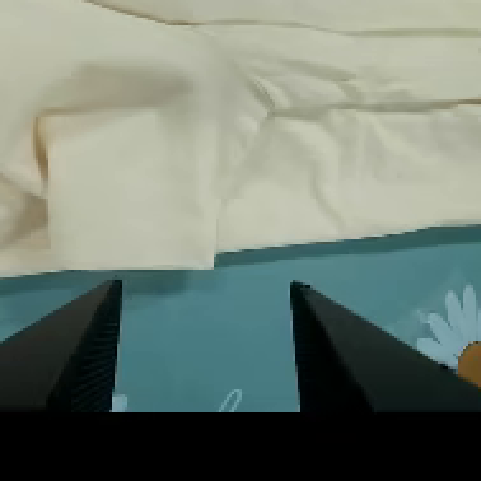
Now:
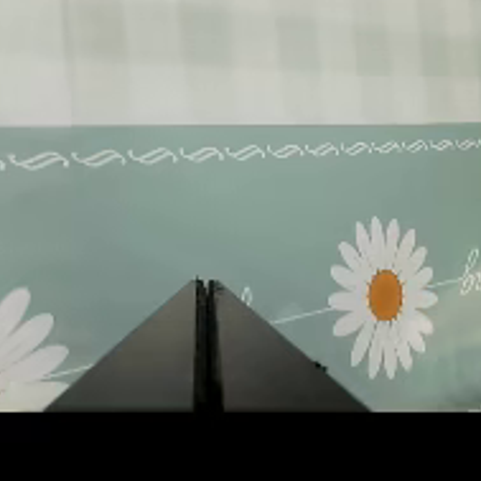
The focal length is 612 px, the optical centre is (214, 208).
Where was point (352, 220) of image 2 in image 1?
[444, 290]
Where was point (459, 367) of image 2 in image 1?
out of view
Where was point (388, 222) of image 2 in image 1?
out of view
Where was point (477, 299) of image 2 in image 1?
out of view
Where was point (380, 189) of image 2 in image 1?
[475, 255]
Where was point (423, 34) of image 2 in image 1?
out of view
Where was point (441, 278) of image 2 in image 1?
out of view
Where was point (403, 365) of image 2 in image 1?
out of view
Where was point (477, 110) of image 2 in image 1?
out of view
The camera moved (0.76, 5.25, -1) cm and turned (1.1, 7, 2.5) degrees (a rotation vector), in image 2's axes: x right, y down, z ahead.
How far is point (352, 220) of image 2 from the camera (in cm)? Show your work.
Same point in image 1: (444, 290)
Lens distortion: small
Without the rotation = (444, 290) rotated by (-1.1, -7, -2.5) degrees = (366, 291)
Disparity in y = 291 - 220 = 71 px
Pixels from centre = 291 - 208 = 83 px
Depth = (focal length * move down - pixels from centre * move ahead) / disparity = (612 * 5.25 - 83 * (-1)) / 71 = (3213 - (-83)) / 71 = 3296 / 71 = 46.4 cm
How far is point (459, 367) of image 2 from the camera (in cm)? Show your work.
Same point in image 1: out of view, so can't triangulate
Depth ~ 52.8 cm
